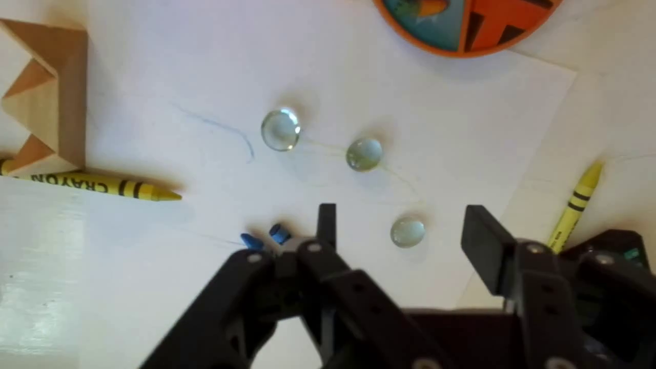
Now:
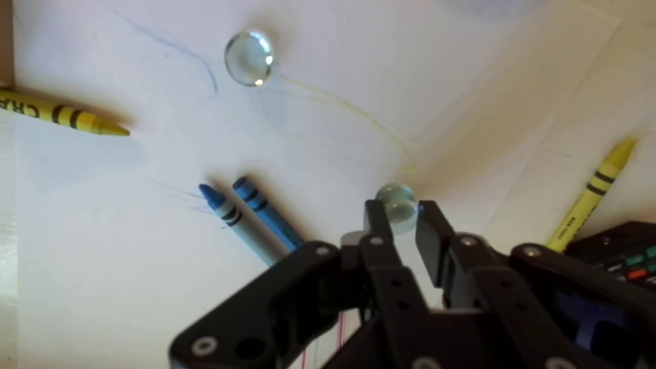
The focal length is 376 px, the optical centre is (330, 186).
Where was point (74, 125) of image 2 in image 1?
[136, 195]
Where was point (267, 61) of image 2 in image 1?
[296, 131]
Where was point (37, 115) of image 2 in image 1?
[106, 190]
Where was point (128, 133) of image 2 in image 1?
[180, 197]
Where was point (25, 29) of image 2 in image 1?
[96, 123]
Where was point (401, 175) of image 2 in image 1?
[411, 210]
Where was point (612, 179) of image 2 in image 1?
[587, 197]
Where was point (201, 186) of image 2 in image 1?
[242, 235]
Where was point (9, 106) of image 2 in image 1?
[83, 186]
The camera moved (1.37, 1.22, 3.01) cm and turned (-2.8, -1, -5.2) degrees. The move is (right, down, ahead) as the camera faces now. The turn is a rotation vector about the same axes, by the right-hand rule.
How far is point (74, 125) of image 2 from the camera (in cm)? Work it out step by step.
Match in image 1: (136, 195)
Lens distortion: small
Corrected for the turn = (136, 195) rotated by (2.8, 1, 5.2) degrees = (145, 159)
Disparity in x = 145 - 74 = 71 px
Pixels from centre = 145 - 330 = -185 px
Depth = (focal length * move right - pixels from centre * move ahead) / disparity = (376 * 1.37 - (-185) * 3.01) / 71 = (515.12 - (-556.85)) / 71 = 1071.97 / 71 = 15.1 cm
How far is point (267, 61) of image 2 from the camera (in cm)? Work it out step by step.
Match in image 1: (296, 131)
Lens distortion: small
Corrected for the turn = (296, 131) rotated by (2.8, 1, 5.2) degrees = (308, 110)
Disparity in y = 110 - 61 = 49 px
Pixels from centre = 110 - 186 = -76 px
Depth = (focal length * move down - pixels from centre * move ahead) / disparity = (376 * 1.22 - (-76) * 3.01) / 49 = (458.72 - (-228.76)) / 49 = 687.48 / 49 = 14.0 cm
